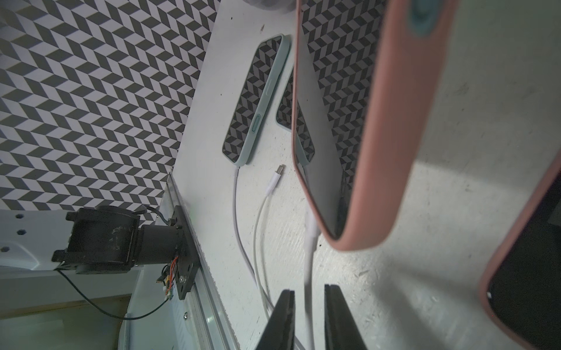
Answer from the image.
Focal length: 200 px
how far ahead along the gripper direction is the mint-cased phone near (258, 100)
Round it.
18 centimeters
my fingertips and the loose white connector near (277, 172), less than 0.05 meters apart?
No
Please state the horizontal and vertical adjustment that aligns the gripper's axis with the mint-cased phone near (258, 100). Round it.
4 centimeters to the left and 6 centimeters up
